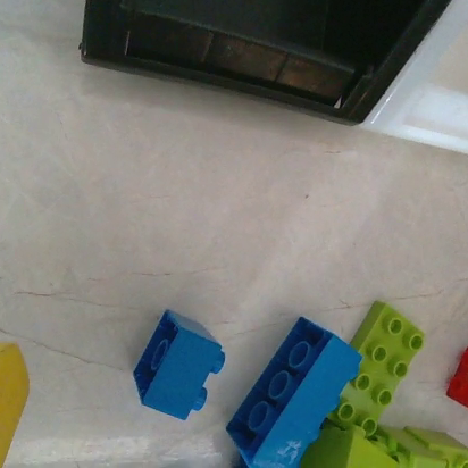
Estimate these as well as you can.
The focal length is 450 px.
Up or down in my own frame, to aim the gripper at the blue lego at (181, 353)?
In the end effector's frame, the vertical direction toward the blue lego at (181, 353) is down.
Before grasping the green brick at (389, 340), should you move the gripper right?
Yep
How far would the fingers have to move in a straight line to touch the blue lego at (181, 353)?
Close to 85 millimetres.
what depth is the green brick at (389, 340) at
228 millimetres, roughly.
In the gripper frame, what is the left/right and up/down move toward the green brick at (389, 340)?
Move the gripper 74 millimetres to the right and 94 millimetres down.
